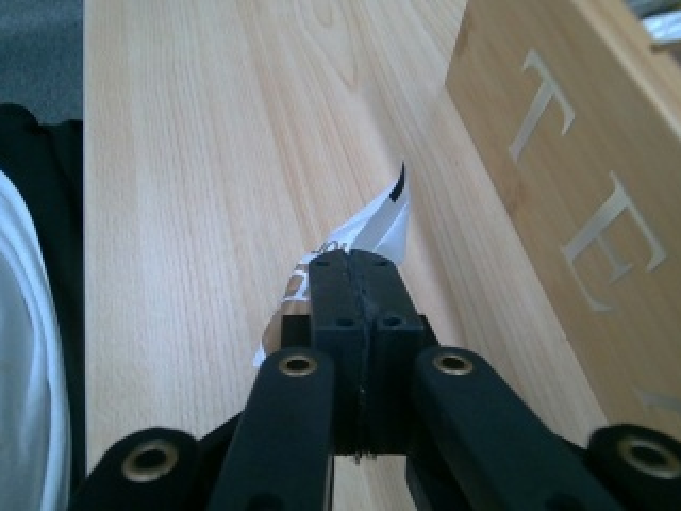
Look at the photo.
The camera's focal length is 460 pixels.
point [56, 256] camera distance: 0.222m
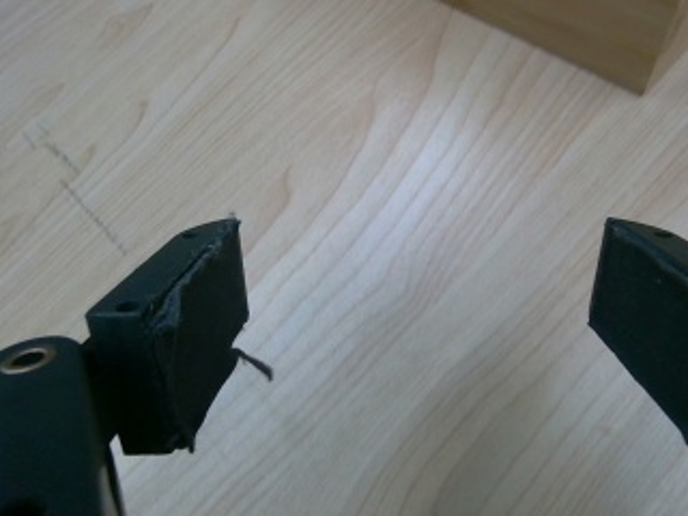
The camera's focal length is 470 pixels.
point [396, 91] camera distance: 0.198m
